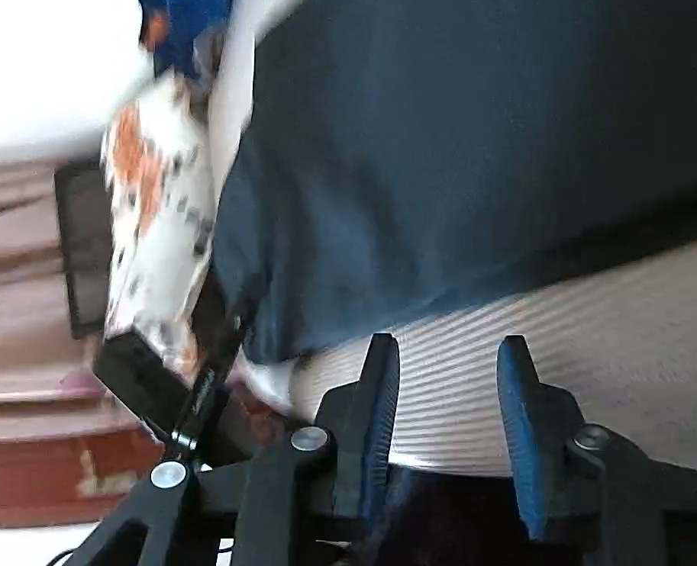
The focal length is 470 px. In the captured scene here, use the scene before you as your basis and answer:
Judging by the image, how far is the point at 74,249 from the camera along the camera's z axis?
43.34 inches

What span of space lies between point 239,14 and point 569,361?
586mm

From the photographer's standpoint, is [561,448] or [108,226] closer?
[561,448]

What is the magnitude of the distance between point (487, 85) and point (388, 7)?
0.244 ft

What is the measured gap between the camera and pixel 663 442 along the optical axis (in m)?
0.085

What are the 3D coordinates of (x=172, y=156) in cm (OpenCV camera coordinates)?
(-34.4, -22.8, 83.5)

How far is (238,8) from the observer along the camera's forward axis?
1.738 ft

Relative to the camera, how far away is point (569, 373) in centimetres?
11.1

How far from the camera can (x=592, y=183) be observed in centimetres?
9.7

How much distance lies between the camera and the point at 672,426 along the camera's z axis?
82 millimetres

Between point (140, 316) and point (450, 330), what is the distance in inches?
26.38

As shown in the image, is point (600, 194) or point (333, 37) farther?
point (333, 37)

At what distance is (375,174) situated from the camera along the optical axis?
19.0cm

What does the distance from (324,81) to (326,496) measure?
0.667 feet

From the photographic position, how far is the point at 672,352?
0.266ft

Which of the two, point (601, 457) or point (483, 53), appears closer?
point (601, 457)

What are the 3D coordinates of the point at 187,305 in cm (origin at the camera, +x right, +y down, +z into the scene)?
(-26.8, 4.1, 74.6)

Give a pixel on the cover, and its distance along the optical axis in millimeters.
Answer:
(599, 81), 89 millimeters
